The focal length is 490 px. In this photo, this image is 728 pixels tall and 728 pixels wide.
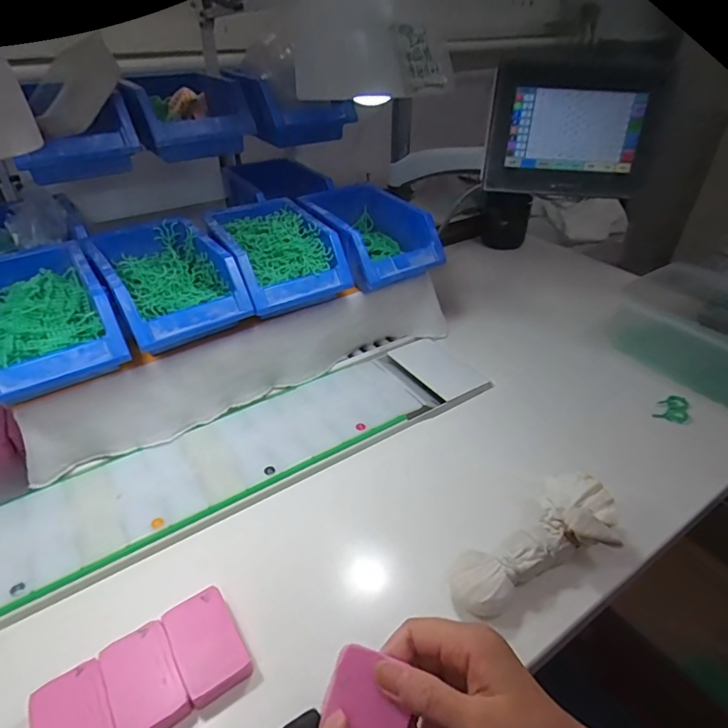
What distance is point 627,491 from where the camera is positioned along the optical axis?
2.215 feet

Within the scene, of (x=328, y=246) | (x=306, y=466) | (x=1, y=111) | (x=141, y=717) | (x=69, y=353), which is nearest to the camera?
(x=1, y=111)

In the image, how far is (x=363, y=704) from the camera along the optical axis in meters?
0.263

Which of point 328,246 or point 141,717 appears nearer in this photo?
point 141,717

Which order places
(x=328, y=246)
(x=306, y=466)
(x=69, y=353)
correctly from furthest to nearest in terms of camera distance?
(x=328, y=246)
(x=306, y=466)
(x=69, y=353)

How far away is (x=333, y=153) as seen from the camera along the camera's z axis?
106.2cm

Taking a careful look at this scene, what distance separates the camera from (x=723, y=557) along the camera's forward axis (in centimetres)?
67.9

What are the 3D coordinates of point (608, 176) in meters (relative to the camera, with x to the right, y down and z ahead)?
(0.290, -0.223, 0.581)

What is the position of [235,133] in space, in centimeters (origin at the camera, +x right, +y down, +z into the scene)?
(-15.8, -28.4, 60.2)

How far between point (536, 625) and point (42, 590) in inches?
15.99

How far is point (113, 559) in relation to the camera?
434 mm

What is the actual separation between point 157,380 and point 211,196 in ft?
1.264

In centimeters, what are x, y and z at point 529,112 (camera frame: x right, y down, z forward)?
(19.9, -30.2, 58.7)

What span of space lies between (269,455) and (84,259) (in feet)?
0.938

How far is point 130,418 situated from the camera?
517 mm

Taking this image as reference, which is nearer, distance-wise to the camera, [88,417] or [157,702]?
[157,702]

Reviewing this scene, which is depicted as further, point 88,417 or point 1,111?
point 88,417

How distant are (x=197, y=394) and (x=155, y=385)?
0.047 metres

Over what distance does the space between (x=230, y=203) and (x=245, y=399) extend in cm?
36.9

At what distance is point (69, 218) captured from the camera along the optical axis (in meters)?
0.606

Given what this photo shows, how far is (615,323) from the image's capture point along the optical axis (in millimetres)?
737

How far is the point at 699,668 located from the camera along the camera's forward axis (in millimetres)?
583

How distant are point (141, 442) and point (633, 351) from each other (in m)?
0.690
